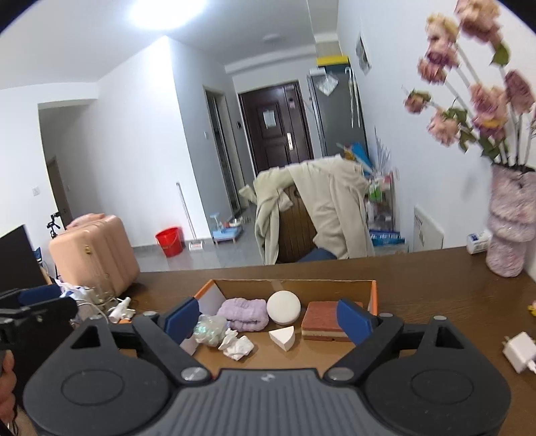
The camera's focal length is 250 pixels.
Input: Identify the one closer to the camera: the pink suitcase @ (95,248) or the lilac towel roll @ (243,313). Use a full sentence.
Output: From the camera's viewpoint, the closer of the pink suitcase @ (95,248) and the lilac towel roll @ (243,313) is the lilac towel roll.
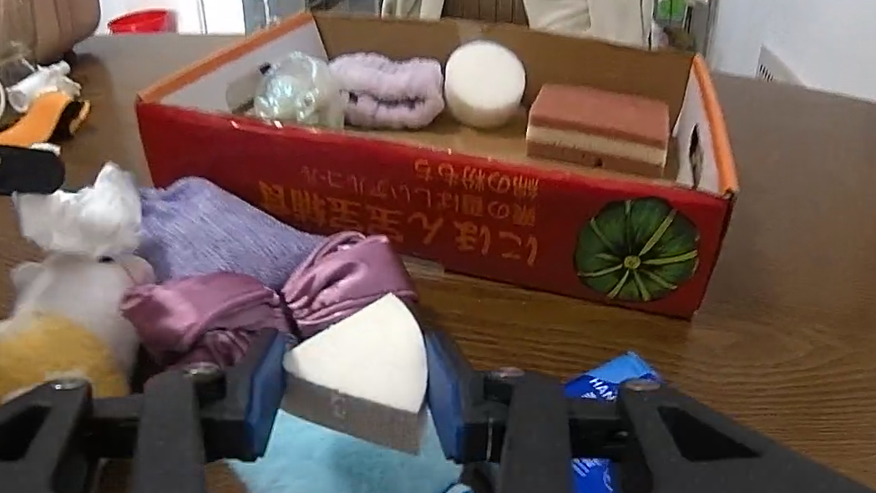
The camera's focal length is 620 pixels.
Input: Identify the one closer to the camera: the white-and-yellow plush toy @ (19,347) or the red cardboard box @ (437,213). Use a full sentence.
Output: From the camera's viewpoint, the closer of the white-and-yellow plush toy @ (19,347) and the red cardboard box @ (437,213) is the white-and-yellow plush toy.
